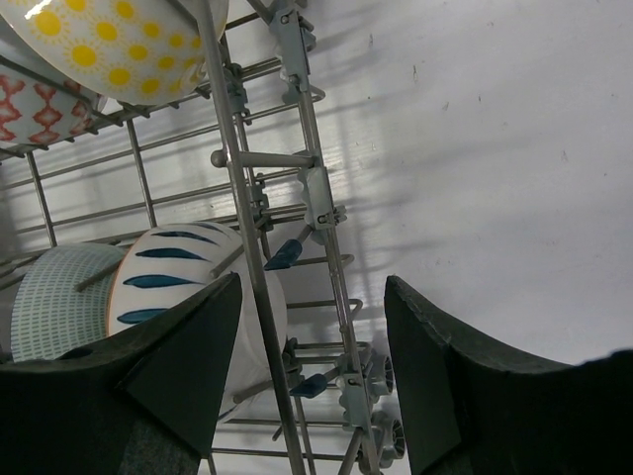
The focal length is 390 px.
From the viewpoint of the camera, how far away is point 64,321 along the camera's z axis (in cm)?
20.0

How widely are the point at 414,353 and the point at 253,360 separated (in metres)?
0.113

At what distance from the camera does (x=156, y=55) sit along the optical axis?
18.0 cm

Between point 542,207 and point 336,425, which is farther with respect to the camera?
point 336,425

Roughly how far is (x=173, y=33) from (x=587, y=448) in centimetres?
20.3

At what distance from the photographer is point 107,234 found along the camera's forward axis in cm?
34.1

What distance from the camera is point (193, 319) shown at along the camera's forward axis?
99 millimetres

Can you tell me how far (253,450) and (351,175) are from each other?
0.244 m

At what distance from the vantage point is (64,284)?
8.19 inches

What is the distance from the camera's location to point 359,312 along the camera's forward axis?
0.278m

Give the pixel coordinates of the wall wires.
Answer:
(238, 198)

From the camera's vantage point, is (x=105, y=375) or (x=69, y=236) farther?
(x=69, y=236)

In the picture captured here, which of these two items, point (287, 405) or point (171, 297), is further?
point (171, 297)

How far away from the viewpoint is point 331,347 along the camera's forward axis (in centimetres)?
28.5

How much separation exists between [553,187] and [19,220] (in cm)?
45.5

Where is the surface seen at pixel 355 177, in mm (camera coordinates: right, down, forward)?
(21, -39, 264)

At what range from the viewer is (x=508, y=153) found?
0.763 feet

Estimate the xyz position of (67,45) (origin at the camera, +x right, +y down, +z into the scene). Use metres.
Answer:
(-0.110, -0.081, 0.165)
